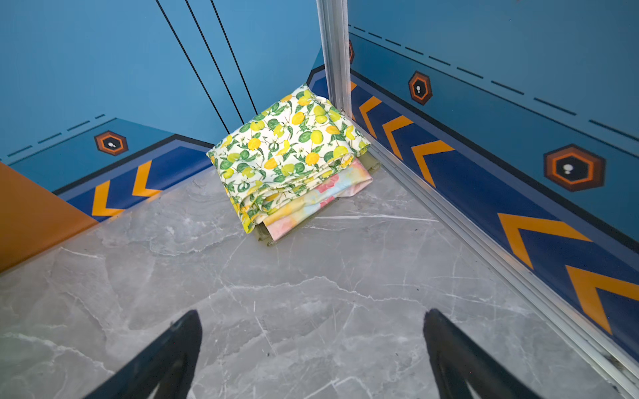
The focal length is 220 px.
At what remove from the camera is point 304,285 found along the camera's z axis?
0.993 feet

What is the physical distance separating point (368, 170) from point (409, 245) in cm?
13.7

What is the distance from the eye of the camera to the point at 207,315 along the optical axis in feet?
0.995

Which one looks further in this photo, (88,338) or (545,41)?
(88,338)

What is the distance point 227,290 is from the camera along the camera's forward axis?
31.8cm

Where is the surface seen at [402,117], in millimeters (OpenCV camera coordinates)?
(162, -127, 402)

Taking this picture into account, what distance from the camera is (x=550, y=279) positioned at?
0.928 feet

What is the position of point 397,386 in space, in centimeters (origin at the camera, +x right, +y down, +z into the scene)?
(8.6, 18.4, 22.7)

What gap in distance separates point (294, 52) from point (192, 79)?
0.661ft

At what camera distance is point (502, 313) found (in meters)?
0.244

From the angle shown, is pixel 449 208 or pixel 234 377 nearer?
pixel 234 377

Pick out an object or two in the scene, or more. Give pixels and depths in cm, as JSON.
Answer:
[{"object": "olive-green skirt", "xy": [373, 162], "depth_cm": 38.1}, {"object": "pastel flowered skirt", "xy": [312, 203], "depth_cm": 33.2}, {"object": "lemon-print skirt", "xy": [287, 152], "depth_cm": 36.4}]

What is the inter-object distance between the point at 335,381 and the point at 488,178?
11.91 inches

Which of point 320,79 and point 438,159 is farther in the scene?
point 320,79

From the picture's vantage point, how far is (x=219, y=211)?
0.407 meters

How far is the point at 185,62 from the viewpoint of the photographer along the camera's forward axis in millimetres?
381

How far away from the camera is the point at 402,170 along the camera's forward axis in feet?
1.457

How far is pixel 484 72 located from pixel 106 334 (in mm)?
575
